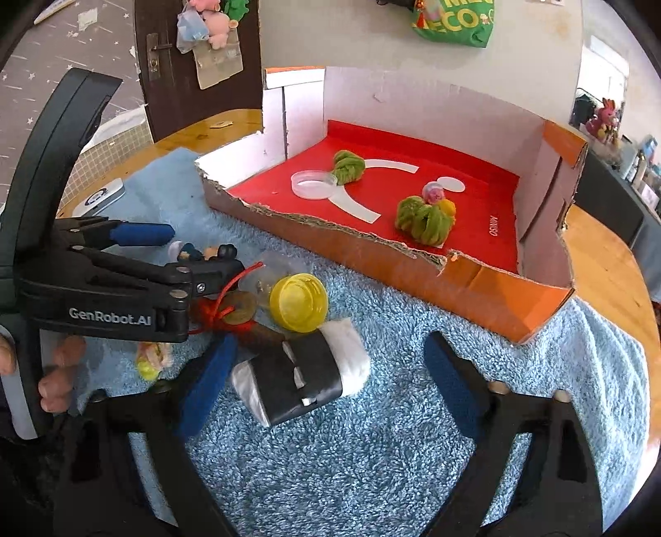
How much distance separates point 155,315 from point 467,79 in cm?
131.8

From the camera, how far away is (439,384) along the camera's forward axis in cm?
8.9

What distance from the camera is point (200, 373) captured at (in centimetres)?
7.7

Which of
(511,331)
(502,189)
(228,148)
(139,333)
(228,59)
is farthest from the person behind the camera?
(228,59)

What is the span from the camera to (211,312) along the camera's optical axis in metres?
0.127

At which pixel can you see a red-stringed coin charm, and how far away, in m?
(236, 312), 0.128 m

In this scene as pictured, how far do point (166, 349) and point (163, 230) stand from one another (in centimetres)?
11.0

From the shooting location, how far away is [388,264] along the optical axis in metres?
0.140

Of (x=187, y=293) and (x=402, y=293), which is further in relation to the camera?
(x=402, y=293)

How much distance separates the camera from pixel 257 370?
101 millimetres

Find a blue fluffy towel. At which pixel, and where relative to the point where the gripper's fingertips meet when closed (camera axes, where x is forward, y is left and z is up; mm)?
(372, 455), offset (-40, -18, -49)

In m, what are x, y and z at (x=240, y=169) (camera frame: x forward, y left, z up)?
(0.232, 0.089, 0.094)

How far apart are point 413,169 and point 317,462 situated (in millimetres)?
286

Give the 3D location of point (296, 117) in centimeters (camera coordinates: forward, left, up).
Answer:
(26.4, 3.9, 17.3)

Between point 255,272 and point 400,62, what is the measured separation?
4.229 ft

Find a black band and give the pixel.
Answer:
[302, 382]

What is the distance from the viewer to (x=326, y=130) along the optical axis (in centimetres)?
32.1

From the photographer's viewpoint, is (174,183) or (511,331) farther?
(174,183)

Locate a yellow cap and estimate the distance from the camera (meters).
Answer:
(298,302), 0.132 meters

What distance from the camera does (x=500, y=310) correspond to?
4.33 inches

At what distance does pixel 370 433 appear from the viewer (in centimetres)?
9.8
